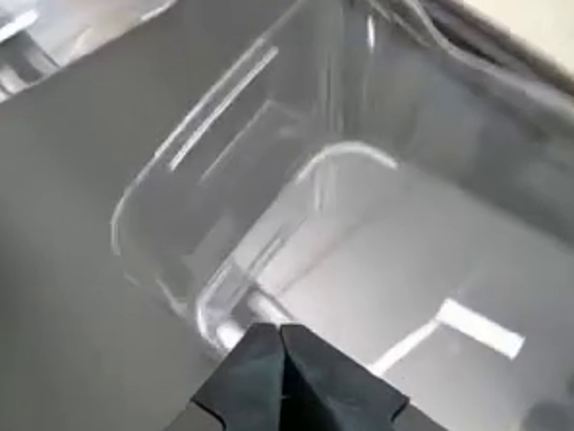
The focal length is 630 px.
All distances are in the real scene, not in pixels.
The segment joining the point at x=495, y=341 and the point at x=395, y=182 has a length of 9.5 cm.
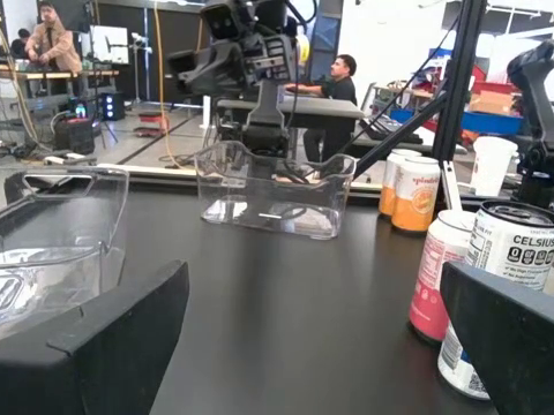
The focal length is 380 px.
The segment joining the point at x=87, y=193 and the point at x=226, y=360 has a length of 50.9 cm.
